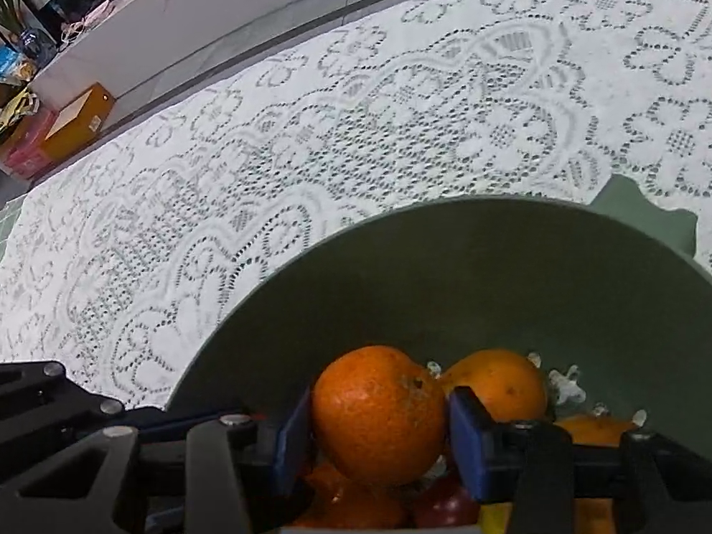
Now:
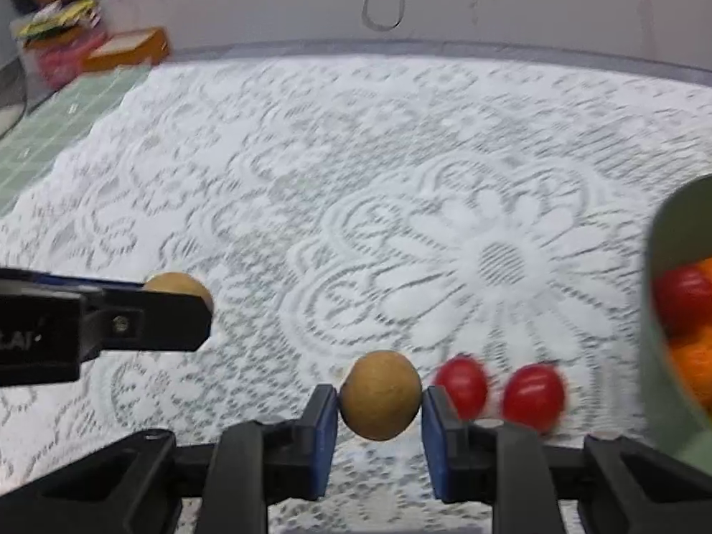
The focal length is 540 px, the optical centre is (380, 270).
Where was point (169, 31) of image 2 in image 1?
[102, 83]
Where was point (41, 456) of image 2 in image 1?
out of view
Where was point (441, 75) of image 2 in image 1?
[212, 108]
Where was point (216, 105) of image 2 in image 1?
[55, 230]
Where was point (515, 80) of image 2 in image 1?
[277, 80]
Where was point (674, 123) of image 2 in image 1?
[448, 54]
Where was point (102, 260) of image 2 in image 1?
out of view
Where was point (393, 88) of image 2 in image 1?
[170, 150]
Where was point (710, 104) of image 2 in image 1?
out of view
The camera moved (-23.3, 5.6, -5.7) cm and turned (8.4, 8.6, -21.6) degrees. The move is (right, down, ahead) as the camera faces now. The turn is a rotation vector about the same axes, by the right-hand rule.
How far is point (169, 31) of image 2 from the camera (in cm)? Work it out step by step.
Same point in image 1: (102, 83)
Lens distortion: too large to triangulate
Estimated depth ≈ 186.0 cm
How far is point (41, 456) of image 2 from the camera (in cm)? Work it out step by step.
Same point in image 1: out of view, so can't triangulate
Estimated depth ≈ 24.4 cm
